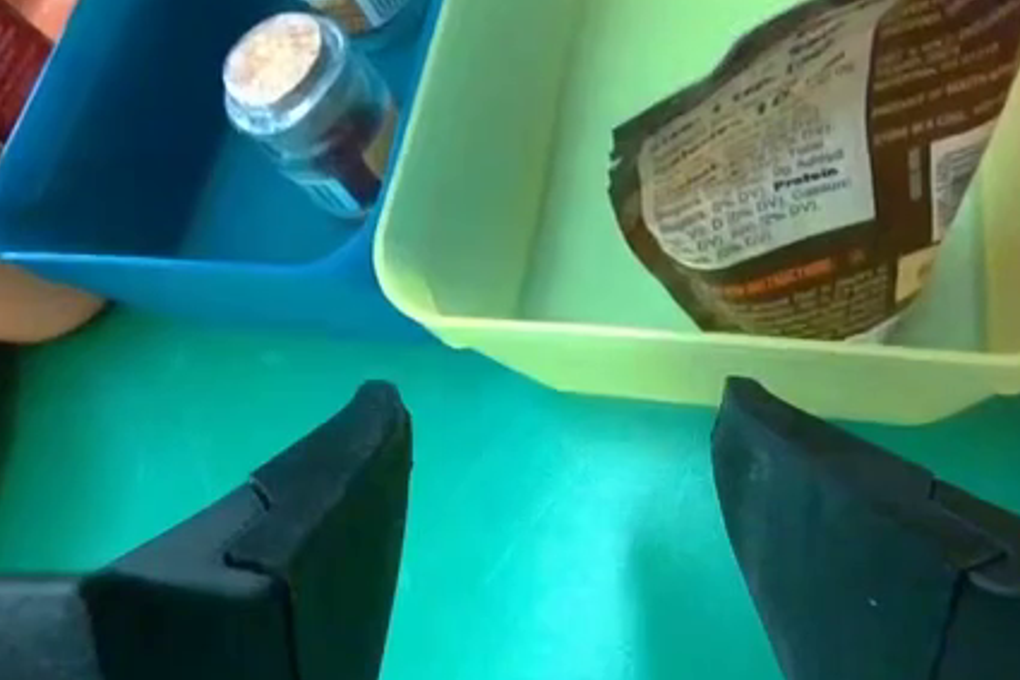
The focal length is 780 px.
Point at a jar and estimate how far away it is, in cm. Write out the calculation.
Pixel: (306, 94)
Edges: (274, 158), (366, 60)
Apparent size = √((366 - 274)² + (158 - 60)²) = 134 px
Actual size ≈ 4.0 cm
Distance from the camera = focal length × actual size / apparent size = 780 × 4.0 / 134 = 23.3 cm
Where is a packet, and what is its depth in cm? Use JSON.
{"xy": [793, 171], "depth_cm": 15.3}
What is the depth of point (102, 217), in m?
0.250
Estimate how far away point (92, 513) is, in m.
0.260
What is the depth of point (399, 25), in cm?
28.2
